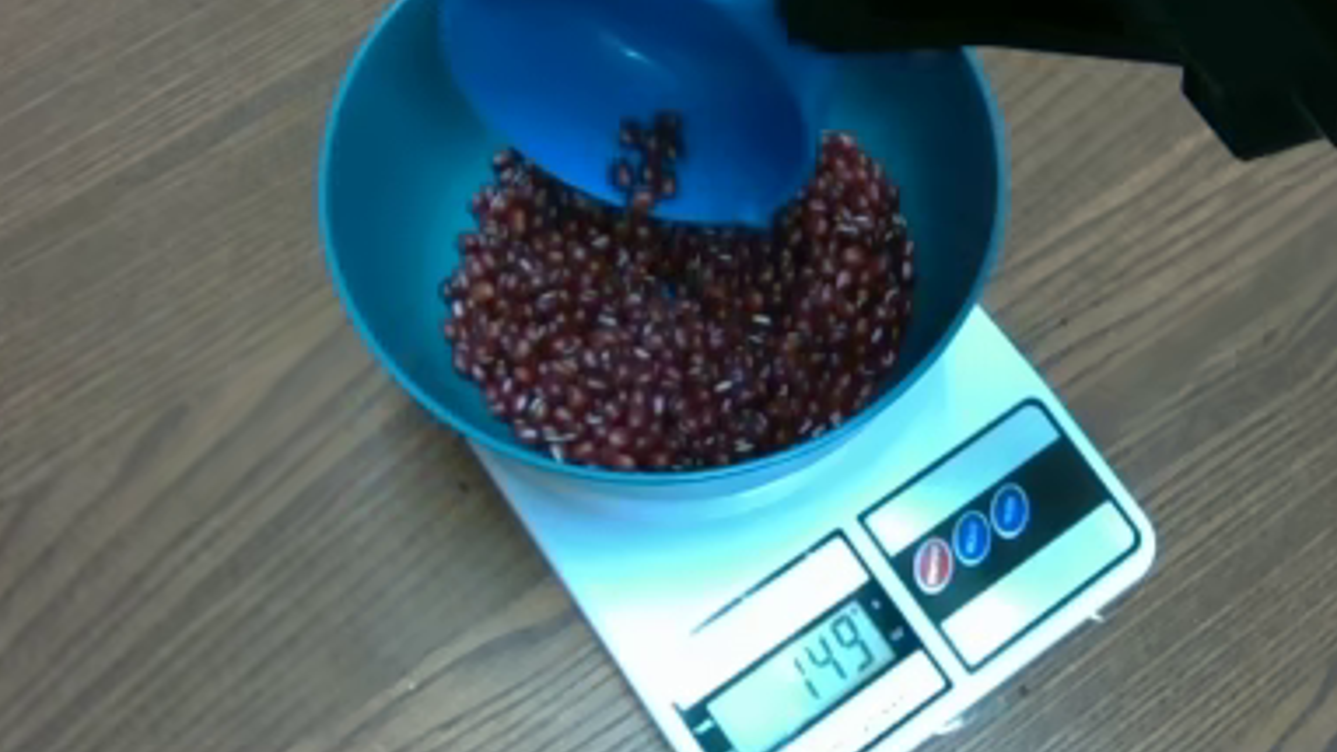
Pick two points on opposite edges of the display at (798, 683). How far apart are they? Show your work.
True size ≈ 5.2 cm
Endpoints: (725, 736), (876, 628)
Size in pixels = √((876 − 725)² + (736 − 628)²) = 186 px
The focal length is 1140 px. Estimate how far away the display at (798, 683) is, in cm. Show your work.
Depth = focal length × true size / size in pixels = 1140 × 5.2 / 186 = 31.9 cm
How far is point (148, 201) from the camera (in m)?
0.386
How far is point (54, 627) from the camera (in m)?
0.337
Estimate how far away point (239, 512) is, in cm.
35.0
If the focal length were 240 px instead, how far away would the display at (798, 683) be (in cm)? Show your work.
Depth = focal length × true size / size in pixels = 240 × 5.2 / 186 = 6.7 cm
